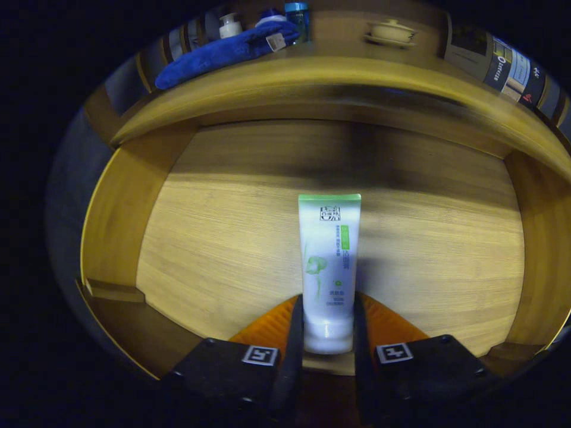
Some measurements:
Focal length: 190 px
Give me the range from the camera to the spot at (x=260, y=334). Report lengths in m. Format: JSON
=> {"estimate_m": 0.088}
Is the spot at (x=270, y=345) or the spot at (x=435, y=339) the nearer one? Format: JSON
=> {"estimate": "spot at (x=435, y=339)"}
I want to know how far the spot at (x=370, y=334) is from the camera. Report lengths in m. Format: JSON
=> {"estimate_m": 0.077}
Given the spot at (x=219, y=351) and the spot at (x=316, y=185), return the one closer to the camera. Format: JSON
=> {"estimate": "spot at (x=219, y=351)"}
